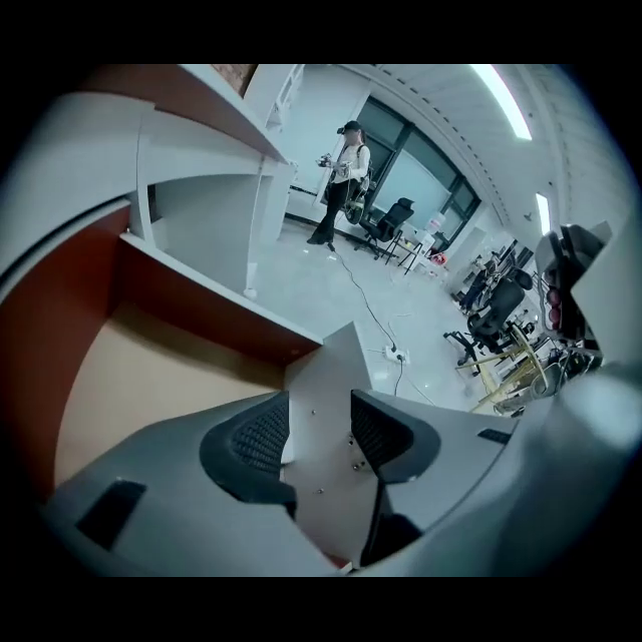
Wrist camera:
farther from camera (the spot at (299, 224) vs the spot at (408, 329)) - the spot at (299, 224)
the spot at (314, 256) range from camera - 168 cm
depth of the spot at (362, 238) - 288 cm
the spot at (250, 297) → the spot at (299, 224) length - 228 cm
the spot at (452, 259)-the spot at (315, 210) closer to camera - the spot at (315, 210)
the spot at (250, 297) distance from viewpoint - 72 cm
